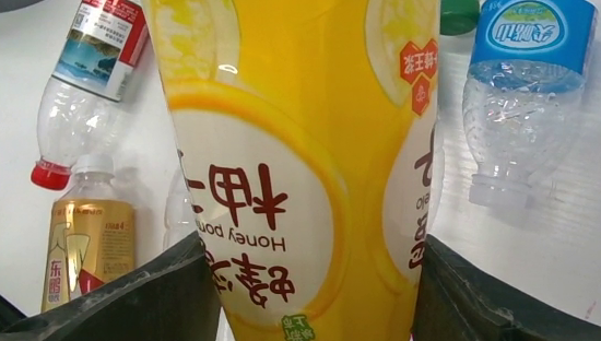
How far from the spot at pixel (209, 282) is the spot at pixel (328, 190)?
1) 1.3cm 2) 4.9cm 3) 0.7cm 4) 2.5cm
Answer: 2
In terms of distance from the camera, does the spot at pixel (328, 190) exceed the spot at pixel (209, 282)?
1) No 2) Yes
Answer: 1
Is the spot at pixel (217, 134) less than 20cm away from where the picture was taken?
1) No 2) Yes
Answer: 2
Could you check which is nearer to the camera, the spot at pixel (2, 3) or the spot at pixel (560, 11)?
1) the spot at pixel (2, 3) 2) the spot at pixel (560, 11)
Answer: 2
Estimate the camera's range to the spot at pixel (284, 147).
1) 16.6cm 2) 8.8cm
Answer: 2
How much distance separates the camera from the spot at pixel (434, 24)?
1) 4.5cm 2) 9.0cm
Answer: 2
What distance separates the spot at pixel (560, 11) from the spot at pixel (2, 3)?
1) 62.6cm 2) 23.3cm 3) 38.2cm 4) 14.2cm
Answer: 1
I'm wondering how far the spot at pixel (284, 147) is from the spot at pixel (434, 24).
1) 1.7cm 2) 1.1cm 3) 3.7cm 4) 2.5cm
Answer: 3
